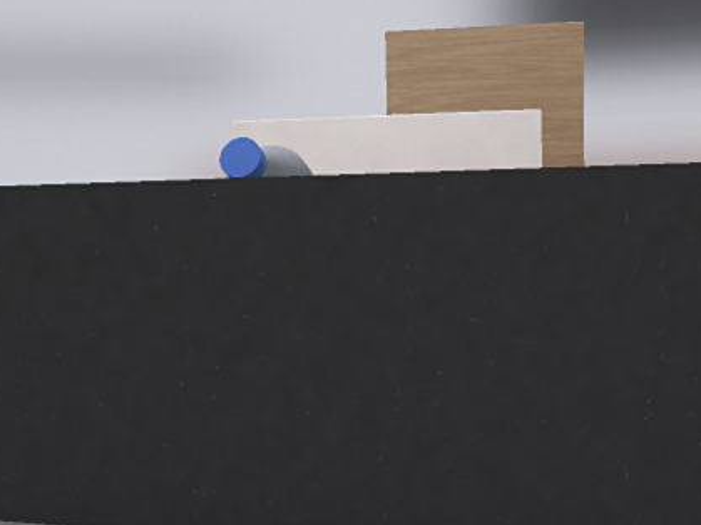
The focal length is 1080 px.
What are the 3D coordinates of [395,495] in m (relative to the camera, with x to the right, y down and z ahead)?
(0.026, 0.135, 0.619)

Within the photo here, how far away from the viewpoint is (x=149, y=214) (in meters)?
0.657

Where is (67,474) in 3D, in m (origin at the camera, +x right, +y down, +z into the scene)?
(-0.182, 0.136, 0.686)

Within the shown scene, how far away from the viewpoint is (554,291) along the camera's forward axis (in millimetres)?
585

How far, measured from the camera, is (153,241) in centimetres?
65.7

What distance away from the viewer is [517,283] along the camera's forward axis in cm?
59.1

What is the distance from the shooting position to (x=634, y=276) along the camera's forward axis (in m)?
0.571

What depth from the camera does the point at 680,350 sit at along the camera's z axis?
0.566 meters

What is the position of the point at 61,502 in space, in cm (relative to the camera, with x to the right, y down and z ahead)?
(-18.7, 15.5, 68.9)

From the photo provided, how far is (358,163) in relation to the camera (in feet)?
8.260

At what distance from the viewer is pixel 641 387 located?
0.573 m

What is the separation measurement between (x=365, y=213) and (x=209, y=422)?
162mm

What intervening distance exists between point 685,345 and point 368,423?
18.2 centimetres

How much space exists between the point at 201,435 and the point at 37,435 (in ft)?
0.383

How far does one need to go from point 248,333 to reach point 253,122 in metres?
1.954

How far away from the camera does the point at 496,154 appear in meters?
2.466
